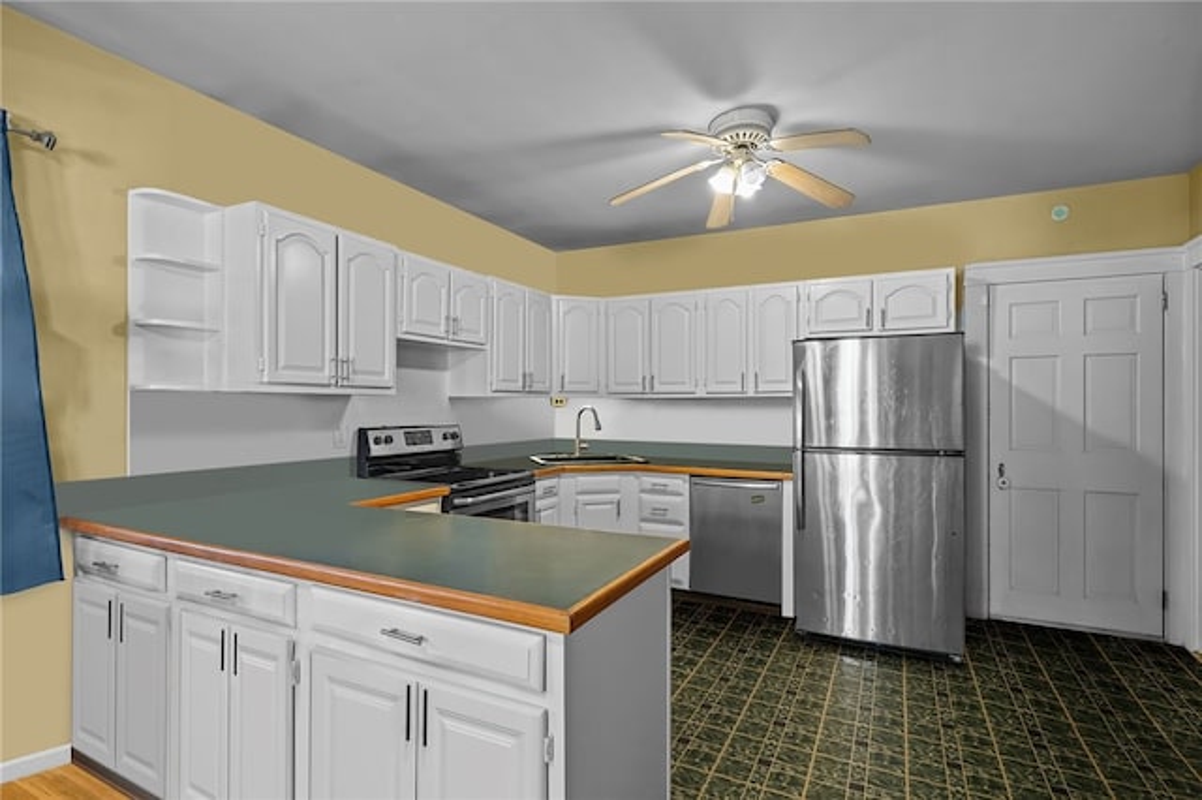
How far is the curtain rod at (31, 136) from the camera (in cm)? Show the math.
Endpoints: (9, 126), (56, 147)
True size ≈ 17.0 cm
Apparent size = √((56 - 9)² + (147 - 126)²) = 51 px
Focal length ≈ 610 px
Depth = focal length × true size / apparent size = 610 × 17.0 / 51 = 203.3 cm
